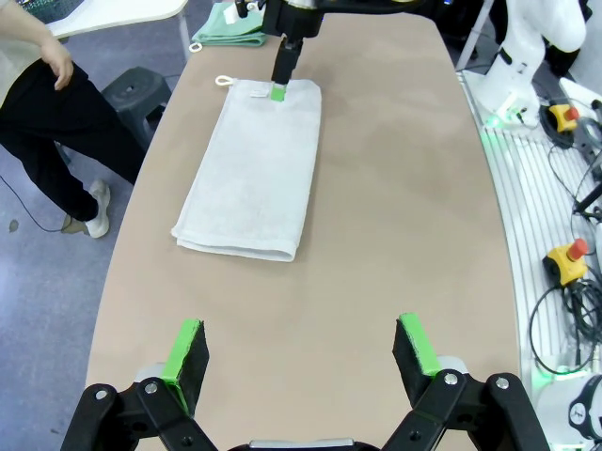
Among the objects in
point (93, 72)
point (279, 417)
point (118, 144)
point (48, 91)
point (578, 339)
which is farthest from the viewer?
point (93, 72)

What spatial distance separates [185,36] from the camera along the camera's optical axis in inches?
43.84

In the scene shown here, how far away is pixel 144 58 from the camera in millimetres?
2040

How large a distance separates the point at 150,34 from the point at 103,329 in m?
2.631

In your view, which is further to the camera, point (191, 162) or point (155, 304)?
point (191, 162)

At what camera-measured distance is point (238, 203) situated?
1.596ft

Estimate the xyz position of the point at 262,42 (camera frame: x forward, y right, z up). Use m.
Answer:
(0.667, -0.079, 0.414)

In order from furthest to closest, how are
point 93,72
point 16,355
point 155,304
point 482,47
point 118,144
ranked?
point 482,47
point 93,72
point 16,355
point 118,144
point 155,304

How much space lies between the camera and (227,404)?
14.45 inches

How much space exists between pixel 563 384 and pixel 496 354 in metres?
0.244

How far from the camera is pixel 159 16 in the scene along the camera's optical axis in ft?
2.543

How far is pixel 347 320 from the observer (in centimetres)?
41.9

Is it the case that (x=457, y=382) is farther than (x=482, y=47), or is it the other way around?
(x=482, y=47)

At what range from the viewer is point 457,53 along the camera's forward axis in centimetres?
217.6

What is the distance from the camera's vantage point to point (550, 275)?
0.602m

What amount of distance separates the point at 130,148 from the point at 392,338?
106.1cm

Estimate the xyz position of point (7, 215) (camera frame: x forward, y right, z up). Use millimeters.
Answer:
(1441, -1676, 93)

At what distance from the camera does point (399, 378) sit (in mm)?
387

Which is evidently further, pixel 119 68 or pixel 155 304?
pixel 119 68

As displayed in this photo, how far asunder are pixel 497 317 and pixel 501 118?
61.6 cm

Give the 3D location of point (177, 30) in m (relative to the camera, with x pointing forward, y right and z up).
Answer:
(2.207, -0.942, 1.560)

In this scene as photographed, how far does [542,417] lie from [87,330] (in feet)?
5.126

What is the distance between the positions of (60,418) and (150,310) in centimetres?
123.3
